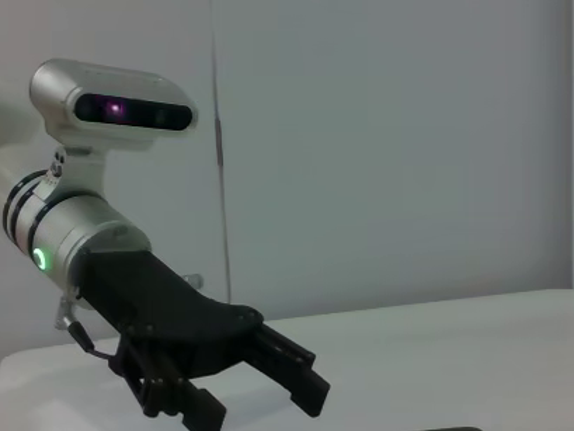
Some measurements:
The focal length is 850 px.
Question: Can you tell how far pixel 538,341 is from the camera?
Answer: 30.6 inches.

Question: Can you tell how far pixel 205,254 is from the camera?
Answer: 34.2 inches.

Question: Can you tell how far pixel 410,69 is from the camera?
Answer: 35.2 inches.

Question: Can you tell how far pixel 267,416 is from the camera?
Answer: 24.5 inches.

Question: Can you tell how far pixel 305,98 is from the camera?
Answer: 34.1 inches.

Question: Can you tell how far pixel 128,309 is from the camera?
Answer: 18.0 inches.

